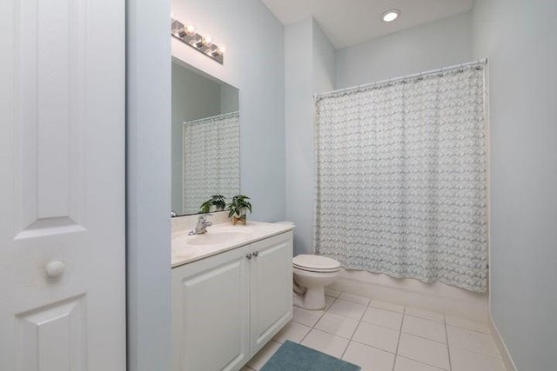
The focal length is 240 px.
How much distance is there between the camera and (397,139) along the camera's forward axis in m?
2.19

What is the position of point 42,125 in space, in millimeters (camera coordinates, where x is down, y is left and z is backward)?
(-149, 586, -595)

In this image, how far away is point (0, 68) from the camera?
1.77 feet

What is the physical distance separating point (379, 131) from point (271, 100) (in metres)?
1.11

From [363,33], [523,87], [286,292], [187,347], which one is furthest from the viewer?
[363,33]

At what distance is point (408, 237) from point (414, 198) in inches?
13.9

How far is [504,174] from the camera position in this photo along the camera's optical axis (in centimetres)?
153

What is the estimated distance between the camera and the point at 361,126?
2.36 m

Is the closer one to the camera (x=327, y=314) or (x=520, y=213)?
(x=520, y=213)

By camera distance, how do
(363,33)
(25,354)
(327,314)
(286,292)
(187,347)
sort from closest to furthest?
1. (25,354)
2. (187,347)
3. (286,292)
4. (327,314)
5. (363,33)

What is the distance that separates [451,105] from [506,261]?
123 centimetres

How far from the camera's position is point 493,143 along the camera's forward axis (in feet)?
5.70

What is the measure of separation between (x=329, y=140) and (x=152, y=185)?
2.02 metres

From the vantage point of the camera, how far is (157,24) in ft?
2.61

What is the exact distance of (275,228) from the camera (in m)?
1.76

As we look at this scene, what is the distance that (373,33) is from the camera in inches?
109

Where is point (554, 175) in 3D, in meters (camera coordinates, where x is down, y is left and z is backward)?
(-0.04, -1.09, -0.95)

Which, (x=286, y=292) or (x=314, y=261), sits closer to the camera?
(x=286, y=292)

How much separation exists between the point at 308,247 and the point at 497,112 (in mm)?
1889

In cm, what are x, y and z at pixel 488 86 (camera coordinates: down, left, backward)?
(-75, -159, -182)

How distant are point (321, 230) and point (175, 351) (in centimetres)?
179

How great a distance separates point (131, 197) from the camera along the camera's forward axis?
0.75 meters
